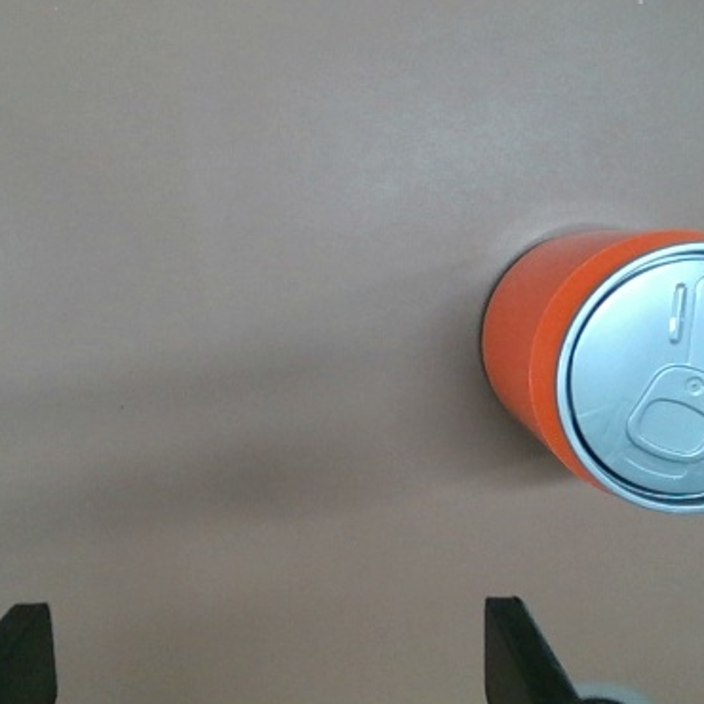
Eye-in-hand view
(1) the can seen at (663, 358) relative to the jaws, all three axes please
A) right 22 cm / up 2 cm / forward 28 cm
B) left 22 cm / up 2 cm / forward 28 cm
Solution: A
